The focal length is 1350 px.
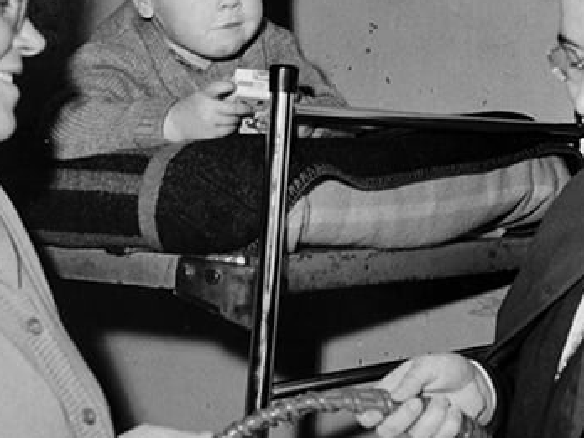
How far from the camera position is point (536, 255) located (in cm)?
184

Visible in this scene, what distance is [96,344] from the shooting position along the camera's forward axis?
3116 mm

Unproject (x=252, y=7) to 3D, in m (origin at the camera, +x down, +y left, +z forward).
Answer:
(-0.35, 0.07, 2.22)

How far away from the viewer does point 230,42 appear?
223 centimetres

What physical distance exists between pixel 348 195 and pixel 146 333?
1365mm

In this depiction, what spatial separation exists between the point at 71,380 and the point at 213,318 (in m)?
1.56

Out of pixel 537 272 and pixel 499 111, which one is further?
pixel 499 111

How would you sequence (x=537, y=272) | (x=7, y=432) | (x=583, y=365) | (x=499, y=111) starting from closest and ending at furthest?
(x=7, y=432) → (x=583, y=365) → (x=537, y=272) → (x=499, y=111)

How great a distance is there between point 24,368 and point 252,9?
3.43 feet

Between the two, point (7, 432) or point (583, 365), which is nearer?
point (7, 432)

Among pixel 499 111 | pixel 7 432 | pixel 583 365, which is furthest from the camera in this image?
pixel 499 111

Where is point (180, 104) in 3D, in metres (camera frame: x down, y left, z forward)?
(-0.17, 0.16, 1.99)

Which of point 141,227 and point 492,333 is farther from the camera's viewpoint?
point 492,333

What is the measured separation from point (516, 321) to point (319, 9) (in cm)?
106

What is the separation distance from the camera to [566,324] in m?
1.71

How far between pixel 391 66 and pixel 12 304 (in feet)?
4.53

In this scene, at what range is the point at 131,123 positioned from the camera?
201 centimetres

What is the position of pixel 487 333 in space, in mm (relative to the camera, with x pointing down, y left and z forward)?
(218, -374, 2590)

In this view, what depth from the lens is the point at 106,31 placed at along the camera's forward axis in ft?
7.54

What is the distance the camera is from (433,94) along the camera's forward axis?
8.38 ft

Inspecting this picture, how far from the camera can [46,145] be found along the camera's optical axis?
203 cm

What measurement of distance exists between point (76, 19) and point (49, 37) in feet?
0.25

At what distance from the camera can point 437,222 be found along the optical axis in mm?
1907
